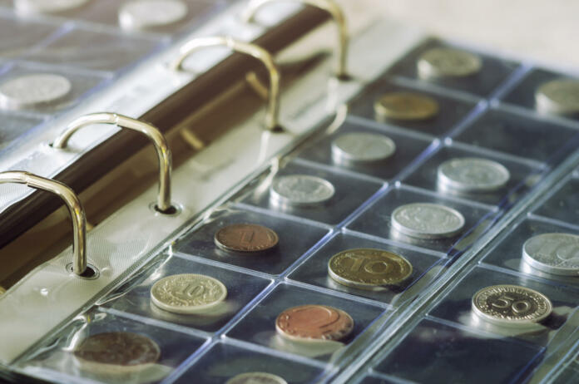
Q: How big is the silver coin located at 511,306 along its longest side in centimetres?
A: About 2.0 cm.
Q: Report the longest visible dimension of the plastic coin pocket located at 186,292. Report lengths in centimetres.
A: About 4.2 cm.
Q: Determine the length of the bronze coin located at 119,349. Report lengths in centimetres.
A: About 2.0 cm.
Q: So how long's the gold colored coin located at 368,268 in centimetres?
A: About 2.1 cm.
